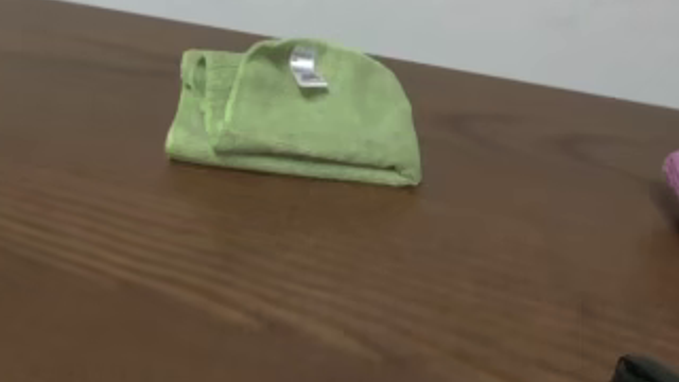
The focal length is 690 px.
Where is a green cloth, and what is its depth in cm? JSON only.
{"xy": [259, 126], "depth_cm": 45.5}
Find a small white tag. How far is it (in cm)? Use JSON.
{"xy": [302, 56], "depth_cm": 50.0}
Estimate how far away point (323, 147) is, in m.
0.450
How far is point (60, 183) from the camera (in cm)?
43.5
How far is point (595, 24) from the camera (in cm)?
59.7
